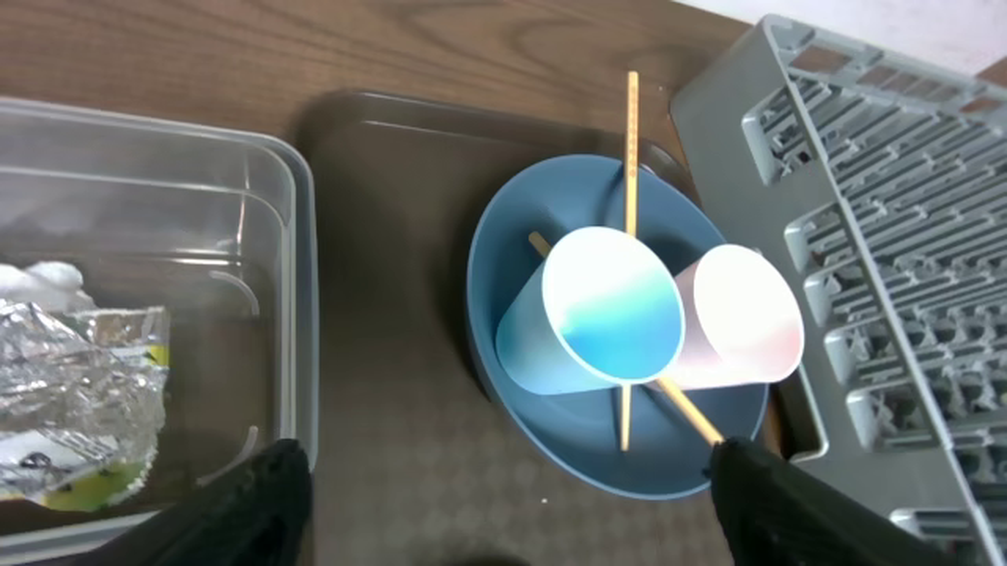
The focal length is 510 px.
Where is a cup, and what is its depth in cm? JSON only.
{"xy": [589, 330], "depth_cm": 30.1}
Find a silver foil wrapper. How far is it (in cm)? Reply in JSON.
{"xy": [82, 368], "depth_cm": 18.9}
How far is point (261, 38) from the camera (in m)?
0.320
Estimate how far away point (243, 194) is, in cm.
20.7
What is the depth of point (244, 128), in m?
0.292
